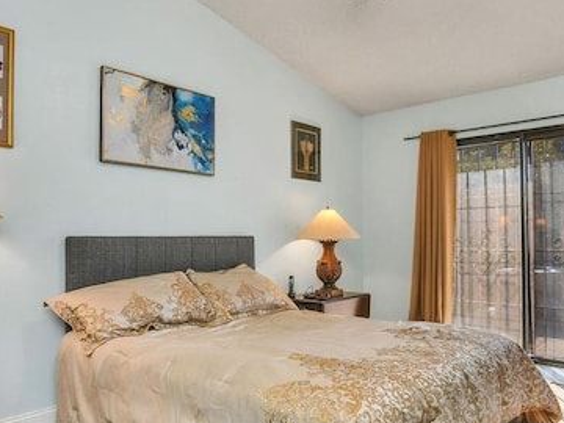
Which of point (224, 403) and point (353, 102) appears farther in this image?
point (353, 102)

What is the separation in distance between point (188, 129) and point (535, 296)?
3.45m

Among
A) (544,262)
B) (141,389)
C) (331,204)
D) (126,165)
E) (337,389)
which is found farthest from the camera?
(331,204)

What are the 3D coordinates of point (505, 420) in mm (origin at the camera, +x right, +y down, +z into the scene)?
(1164, 1091, 2463)

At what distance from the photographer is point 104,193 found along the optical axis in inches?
134

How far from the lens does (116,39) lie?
3.53m

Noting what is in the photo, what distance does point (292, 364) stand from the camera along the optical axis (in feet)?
6.80

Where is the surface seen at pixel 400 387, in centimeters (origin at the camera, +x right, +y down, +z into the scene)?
(46, 69, 186)

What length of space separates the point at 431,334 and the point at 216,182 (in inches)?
87.3

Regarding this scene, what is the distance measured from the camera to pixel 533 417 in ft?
9.73

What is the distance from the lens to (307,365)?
2.05m

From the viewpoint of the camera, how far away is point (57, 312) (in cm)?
292

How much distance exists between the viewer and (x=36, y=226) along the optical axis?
3.08 metres

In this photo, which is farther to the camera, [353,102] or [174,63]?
[353,102]

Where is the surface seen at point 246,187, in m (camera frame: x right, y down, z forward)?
(-0.31, -0.21, 4.39)

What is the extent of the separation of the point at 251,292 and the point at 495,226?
266 centimetres

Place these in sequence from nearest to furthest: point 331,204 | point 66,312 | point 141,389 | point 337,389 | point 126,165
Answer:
point 337,389, point 141,389, point 66,312, point 126,165, point 331,204

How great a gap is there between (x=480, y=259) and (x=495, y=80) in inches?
67.9

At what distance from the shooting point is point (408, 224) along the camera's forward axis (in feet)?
17.5

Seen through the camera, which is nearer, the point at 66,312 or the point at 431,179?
the point at 66,312

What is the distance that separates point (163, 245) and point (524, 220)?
329 centimetres

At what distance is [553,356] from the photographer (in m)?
4.36

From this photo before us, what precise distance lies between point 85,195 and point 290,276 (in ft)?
7.02
